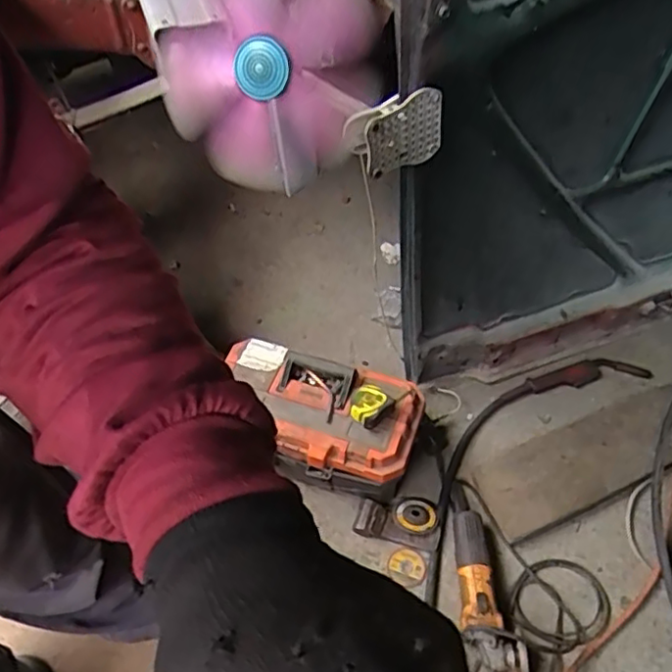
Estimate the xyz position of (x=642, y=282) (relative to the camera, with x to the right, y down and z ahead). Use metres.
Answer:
(0.685, -0.120, 1.411)

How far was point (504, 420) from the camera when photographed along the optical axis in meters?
1.349

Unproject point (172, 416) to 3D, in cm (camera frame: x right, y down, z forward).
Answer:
(-6.4, 3.2, 24.9)

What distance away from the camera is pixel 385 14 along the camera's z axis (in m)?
1.188

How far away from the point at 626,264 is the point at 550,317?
20.0 centimetres

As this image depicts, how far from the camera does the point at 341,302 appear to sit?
1.560 m

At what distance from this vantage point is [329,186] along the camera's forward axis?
1.744 meters

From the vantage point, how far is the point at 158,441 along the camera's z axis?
0.804ft

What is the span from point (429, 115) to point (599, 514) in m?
0.820

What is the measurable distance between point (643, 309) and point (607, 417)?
0.996 feet

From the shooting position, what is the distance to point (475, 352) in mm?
1348

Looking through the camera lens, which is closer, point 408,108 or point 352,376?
point 408,108

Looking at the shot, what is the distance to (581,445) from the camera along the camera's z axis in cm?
128.4

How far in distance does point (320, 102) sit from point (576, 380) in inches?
34.13

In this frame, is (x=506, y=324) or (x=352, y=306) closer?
(x=506, y=324)

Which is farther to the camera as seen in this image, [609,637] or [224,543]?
[609,637]

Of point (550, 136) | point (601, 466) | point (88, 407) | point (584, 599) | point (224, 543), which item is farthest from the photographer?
point (601, 466)

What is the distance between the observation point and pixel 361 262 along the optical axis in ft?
5.291

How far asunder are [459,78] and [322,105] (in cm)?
19.6

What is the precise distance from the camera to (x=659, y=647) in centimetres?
108.0

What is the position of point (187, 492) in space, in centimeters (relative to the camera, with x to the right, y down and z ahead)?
(-5.5, 5.7, 23.2)

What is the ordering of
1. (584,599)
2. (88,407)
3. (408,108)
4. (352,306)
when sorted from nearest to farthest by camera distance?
(88,407) → (408,108) → (584,599) → (352,306)

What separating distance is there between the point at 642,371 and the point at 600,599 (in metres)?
0.513
